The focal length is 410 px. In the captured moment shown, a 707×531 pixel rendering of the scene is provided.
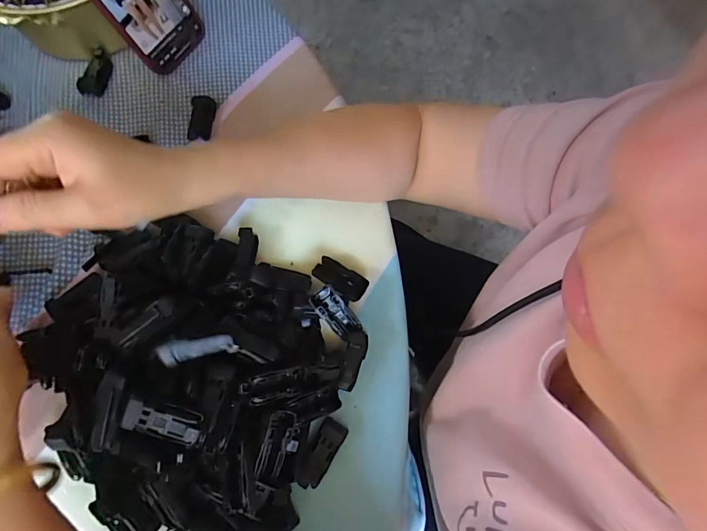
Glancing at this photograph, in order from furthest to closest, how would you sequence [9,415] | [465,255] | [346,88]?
[346,88] > [465,255] > [9,415]

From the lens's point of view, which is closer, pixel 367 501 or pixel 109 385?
pixel 109 385

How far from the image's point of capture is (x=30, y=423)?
312 millimetres

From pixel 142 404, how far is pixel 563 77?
5.479 feet

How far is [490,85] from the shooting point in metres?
1.461

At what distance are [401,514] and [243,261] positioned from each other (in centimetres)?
24.7

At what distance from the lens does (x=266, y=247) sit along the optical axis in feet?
1.152

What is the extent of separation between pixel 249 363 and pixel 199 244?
0.108 meters

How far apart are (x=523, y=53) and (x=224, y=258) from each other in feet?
5.137

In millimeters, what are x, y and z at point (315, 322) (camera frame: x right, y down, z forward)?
(-30, 45, 321)

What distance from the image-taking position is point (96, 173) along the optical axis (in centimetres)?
22.0

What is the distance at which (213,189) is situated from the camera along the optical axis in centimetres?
26.5

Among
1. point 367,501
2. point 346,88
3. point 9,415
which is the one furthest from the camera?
point 346,88

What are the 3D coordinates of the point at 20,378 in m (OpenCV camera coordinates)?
(-0.186, 0.063, 0.227)

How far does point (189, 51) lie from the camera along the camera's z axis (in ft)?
1.413

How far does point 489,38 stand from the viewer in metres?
1.487

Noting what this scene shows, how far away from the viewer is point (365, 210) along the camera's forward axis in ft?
1.214

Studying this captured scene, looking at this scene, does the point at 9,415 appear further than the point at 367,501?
No

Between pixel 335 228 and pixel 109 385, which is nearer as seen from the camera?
pixel 109 385

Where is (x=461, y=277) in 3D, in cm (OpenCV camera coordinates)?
(18.0, 2.0, 68.2)

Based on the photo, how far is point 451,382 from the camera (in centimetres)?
32.4

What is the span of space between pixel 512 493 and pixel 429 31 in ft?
5.193
